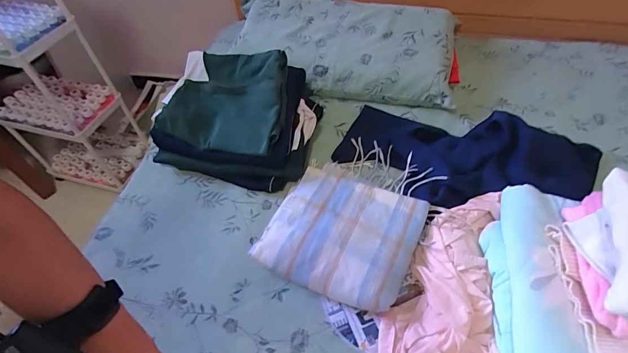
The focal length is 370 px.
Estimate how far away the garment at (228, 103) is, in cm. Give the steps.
Edge pixels: (155, 114), (285, 114)
Physical size ≈ 27.9 cm
Apparent size = 285 - 155 = 130 px
Depth = focal length · physical size / apparent size = 370 · 27.9 / 130 = 79.4 cm
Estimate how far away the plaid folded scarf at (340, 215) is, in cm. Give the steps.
Edge pixels: (391, 145), (323, 296)
Physical size ≈ 32.8 cm
Apparent size = √((391 - 323)² + (296 - 145)²) = 166 px
Depth = focal length · physical size / apparent size = 370 · 32.8 / 166 = 73.1 cm
